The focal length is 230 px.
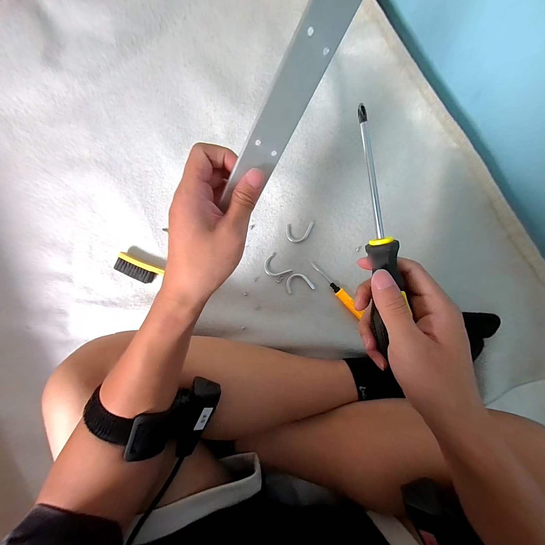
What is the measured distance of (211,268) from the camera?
18.1cm

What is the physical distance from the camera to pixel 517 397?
32.1cm

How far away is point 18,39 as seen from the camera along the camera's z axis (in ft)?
1.35

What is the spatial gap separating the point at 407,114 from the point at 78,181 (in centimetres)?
56.8

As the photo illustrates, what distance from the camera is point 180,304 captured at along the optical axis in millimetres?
184

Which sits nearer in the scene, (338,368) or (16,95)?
(338,368)

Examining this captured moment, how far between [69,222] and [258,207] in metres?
0.34

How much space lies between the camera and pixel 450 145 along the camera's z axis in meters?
0.34

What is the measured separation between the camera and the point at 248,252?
38.8cm

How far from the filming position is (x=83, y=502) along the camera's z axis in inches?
7.08

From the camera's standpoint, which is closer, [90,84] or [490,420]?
[490,420]

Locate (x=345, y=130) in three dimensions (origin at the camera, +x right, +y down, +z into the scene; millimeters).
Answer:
(119, -231, 374)

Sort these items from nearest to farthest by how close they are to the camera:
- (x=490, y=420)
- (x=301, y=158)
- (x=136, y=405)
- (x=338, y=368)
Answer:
1. (x=490, y=420)
2. (x=136, y=405)
3. (x=338, y=368)
4. (x=301, y=158)

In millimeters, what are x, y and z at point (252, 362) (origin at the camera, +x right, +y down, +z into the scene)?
(-26, 121, 310)

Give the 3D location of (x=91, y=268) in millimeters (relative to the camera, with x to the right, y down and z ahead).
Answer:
(-317, -7, 403)

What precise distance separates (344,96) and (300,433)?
1.688 ft

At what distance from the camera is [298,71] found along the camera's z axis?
6.57 inches

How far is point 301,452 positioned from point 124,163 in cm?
53.7

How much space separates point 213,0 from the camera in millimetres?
412

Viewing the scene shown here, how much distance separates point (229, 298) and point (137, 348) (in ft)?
0.64

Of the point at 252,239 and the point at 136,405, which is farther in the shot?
the point at 252,239

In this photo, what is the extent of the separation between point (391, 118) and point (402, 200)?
13.3cm

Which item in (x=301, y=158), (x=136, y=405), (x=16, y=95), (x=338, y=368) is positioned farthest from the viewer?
(x=16, y=95)
